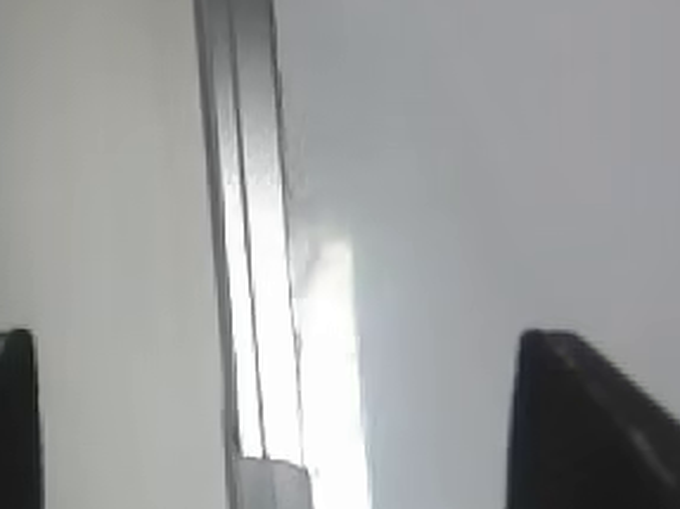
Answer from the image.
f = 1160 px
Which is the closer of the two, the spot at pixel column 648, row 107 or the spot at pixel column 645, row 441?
spot at pixel column 645, row 441
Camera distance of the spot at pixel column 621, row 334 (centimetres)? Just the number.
33.1
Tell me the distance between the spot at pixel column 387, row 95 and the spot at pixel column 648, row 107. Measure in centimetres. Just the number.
7.1
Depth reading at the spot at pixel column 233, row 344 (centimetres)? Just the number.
31.1
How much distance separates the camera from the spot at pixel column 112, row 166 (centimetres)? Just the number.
29.8
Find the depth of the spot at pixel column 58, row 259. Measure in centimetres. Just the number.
30.0
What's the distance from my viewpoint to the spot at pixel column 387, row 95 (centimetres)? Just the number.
30.6
